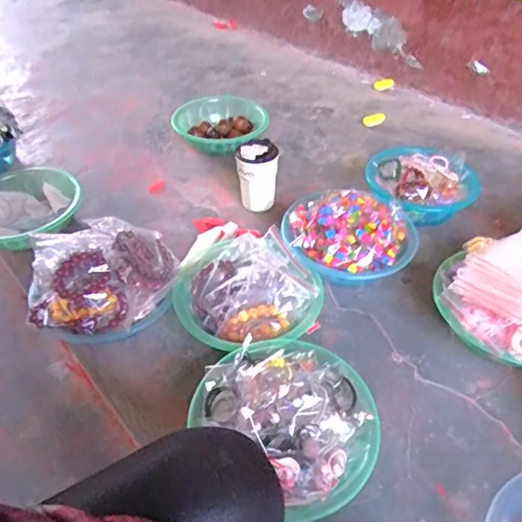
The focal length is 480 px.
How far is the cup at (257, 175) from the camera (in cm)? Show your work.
Opposite edges: (257, 139), (257, 212)
True span ~ 15.3 cm
Apparent span = 212 - 139 = 73 px
Distance = focal length * true span / apparent span = 480 * 15.3 / 73 = 100.6 cm
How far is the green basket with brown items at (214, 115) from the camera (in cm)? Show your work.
Opposite edges: (170, 125), (269, 119)
True span ~ 25.7 cm
Apparent span = sqrt((269 - 170)**2 + (125 - 119)**2) = 99 px
Distance = focal length * true span / apparent span = 480 * 25.7 / 99 = 124.6 cm
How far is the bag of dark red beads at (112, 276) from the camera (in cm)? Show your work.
Opposite edges: (31, 265), (179, 265)
True span ~ 23.7 cm
Apparent span = 179 - 31 = 148 px
Distance = focal length * true span / apparent span = 480 * 23.7 / 148 = 76.9 cm
